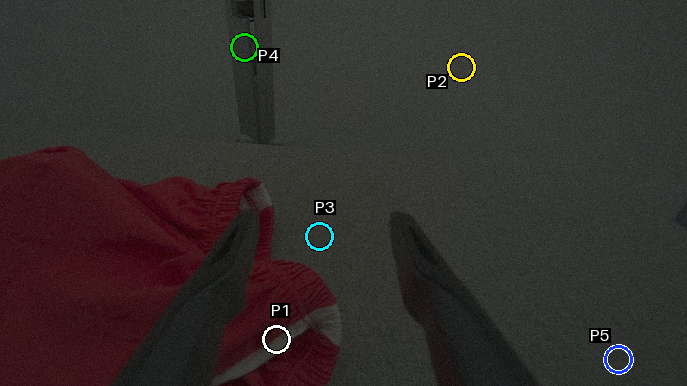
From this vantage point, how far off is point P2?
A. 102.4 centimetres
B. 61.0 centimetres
B.
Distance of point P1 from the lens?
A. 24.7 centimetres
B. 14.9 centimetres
B.
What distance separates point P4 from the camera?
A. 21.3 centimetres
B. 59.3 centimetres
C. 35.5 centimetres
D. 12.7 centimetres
B.
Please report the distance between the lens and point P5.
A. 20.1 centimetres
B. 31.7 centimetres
A.
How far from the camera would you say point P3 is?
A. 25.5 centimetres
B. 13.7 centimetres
A.
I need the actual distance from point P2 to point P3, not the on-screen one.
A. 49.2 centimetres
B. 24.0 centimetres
A.
